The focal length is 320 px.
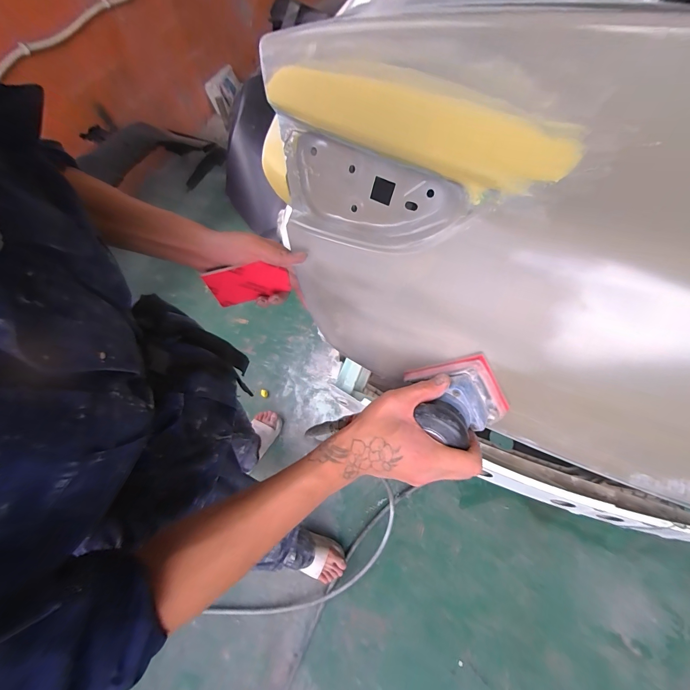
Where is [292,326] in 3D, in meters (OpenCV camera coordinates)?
(-0.251, -0.088, 1.534)

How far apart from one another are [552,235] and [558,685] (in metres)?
1.318

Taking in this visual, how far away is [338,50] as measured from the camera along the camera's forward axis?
0.281m

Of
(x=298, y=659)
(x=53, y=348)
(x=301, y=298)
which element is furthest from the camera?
(x=298, y=659)

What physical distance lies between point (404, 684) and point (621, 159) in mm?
1328

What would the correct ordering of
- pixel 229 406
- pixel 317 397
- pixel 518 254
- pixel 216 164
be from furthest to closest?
pixel 216 164, pixel 317 397, pixel 229 406, pixel 518 254

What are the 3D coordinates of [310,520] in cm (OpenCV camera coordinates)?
(-12.5, 64.2, 118.2)

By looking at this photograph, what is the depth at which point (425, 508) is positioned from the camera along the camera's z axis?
1176mm

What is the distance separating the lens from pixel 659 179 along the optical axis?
8.97 inches

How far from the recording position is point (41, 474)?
7.56 inches

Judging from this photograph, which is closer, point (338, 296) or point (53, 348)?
point (53, 348)

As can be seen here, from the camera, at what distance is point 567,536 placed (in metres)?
1.102

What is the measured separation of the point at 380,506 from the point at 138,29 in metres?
2.532

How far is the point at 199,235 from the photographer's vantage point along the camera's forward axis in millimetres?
374

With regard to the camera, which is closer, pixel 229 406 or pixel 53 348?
pixel 53 348

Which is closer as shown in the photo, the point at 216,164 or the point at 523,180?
the point at 523,180

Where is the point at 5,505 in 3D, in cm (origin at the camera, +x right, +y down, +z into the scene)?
(-18.9, 9.0, 18.0)

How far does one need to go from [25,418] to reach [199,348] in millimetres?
300

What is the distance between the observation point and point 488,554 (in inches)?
43.04

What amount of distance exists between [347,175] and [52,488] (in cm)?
39.0

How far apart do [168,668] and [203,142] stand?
2225mm

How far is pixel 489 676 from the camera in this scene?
945 millimetres

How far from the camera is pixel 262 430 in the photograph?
125.8 cm
